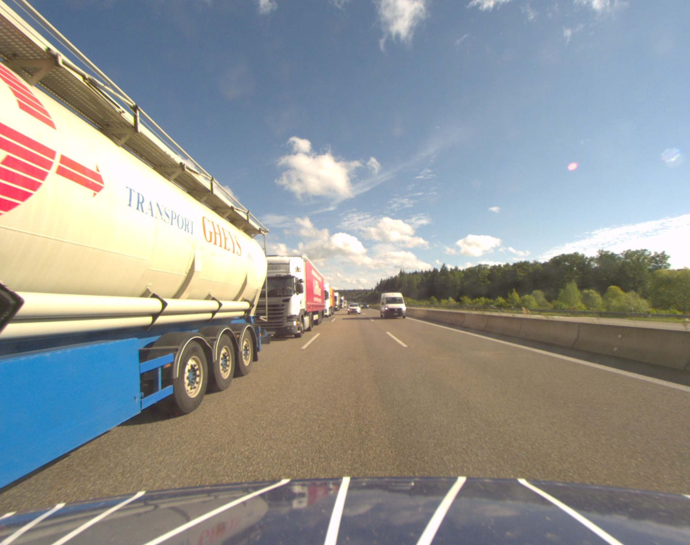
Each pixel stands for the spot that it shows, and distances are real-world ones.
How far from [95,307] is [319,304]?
825 inches

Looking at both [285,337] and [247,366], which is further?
[285,337]

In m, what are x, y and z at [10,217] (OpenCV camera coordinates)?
(-2.28, -0.36, 2.39)

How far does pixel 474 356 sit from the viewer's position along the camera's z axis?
10.2 metres

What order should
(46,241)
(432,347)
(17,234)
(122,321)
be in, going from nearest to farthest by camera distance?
1. (17,234)
2. (46,241)
3. (122,321)
4. (432,347)

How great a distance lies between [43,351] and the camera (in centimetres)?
275

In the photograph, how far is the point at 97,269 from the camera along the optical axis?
10.6 ft

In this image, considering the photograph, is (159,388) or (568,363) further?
(568,363)

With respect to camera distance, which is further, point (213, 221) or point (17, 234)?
point (213, 221)

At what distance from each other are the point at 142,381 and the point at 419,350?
9535 millimetres

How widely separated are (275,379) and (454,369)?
14.3ft

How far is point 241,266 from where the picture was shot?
726cm

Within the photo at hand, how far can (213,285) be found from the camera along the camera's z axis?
5893mm

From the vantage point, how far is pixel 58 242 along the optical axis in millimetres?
2785

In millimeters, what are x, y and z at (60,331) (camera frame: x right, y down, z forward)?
(-2346, 493, 2795)

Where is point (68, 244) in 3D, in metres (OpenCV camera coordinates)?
(-2.29, -0.22, 2.88)

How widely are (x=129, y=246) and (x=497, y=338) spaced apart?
1435 cm

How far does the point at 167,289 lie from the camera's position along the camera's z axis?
181 inches

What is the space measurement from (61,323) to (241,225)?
18.3 feet

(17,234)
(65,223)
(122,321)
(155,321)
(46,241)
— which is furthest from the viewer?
(155,321)

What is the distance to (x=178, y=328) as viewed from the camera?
16.1 ft

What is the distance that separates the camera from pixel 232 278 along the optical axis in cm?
676

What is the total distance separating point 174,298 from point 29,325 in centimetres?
235
